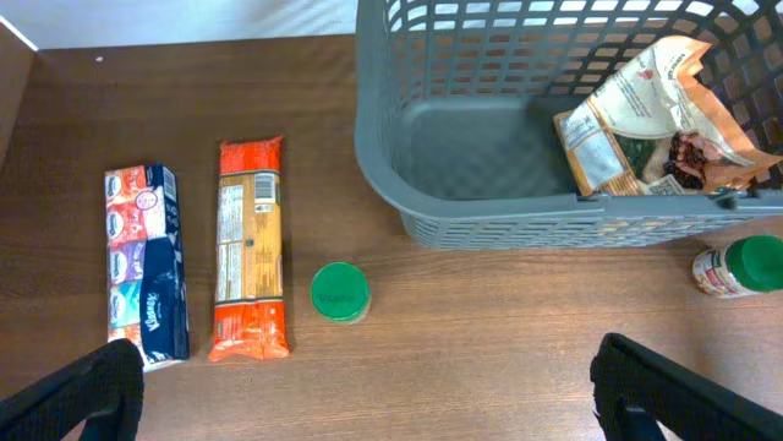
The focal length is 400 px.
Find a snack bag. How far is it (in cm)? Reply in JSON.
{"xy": [248, 289], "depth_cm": 50.5}
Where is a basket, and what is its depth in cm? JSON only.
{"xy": [474, 66], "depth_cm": 52.5}
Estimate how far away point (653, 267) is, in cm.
54.1
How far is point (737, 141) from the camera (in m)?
0.394
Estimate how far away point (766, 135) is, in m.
0.393
